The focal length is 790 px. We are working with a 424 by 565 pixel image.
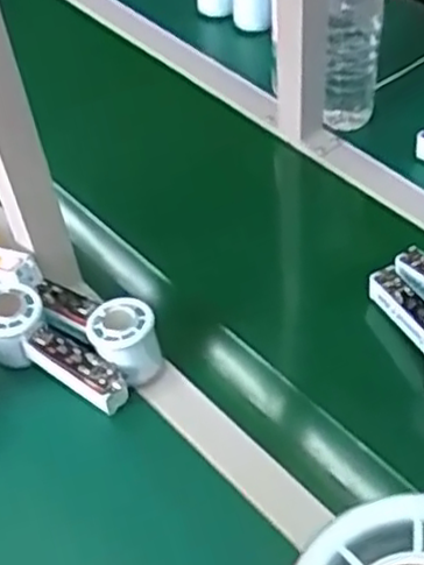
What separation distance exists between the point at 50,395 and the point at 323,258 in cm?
49.5

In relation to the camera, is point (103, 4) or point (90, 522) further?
point (103, 4)

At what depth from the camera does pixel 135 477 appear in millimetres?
677

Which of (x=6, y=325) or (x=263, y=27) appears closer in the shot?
(x=6, y=325)

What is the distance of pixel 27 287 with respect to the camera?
2.358 ft

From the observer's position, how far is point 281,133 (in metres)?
0.94

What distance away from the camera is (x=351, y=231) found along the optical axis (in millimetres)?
1014

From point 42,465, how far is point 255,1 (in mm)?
700

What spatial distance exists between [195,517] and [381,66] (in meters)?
0.62

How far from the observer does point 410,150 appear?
2.983 ft

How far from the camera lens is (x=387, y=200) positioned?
2.870 ft

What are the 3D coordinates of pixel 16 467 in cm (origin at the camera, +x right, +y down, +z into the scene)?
(-16.9, 16.0, 67.3)

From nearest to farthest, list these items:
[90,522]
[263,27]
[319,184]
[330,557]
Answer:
[330,557]
[90,522]
[319,184]
[263,27]

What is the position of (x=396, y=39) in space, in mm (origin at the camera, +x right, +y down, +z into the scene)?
(231, -300, 1023)

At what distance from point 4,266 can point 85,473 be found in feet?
0.66

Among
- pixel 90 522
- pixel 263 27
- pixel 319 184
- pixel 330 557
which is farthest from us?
pixel 263 27

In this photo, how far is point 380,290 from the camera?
2.404ft

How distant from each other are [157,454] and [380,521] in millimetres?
530

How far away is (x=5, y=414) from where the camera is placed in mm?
688

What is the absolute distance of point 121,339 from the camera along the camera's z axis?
668 mm

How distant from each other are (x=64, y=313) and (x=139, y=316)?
82mm

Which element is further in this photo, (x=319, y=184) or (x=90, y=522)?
(x=319, y=184)

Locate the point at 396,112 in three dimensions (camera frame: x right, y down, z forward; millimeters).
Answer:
(219, -198, 957)
